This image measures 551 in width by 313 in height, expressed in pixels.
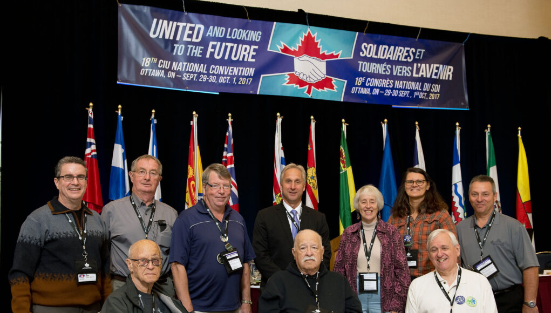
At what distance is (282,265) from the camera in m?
3.62

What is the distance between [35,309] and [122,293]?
594mm

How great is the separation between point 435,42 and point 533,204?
8.49 feet

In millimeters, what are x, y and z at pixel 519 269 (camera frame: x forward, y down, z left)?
(3805, 858, -1861)

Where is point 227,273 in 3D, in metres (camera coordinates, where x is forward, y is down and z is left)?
(3.23, 0.76, 0.31)

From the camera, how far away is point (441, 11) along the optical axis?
6.84 meters

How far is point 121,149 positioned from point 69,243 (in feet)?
6.98

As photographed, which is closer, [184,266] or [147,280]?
[147,280]

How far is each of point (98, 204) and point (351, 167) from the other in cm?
291

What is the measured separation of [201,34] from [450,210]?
3.79 metres

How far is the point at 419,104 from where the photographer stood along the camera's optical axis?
6.28 meters

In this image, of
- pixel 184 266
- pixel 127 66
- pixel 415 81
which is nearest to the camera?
pixel 184 266

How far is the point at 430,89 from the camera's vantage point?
20.7 ft

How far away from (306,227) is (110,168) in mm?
2509

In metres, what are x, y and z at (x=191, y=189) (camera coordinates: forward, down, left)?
(5.13, 0.34, 0.87)

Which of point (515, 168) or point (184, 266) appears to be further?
point (515, 168)

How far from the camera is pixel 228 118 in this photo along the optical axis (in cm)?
573

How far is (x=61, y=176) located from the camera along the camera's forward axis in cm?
302

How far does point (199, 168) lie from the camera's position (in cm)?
526

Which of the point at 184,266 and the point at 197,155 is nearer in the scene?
the point at 184,266

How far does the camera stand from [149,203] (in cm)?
347

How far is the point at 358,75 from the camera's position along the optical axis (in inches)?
237

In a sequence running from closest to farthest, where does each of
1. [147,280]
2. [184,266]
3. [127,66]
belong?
[147,280]
[184,266]
[127,66]
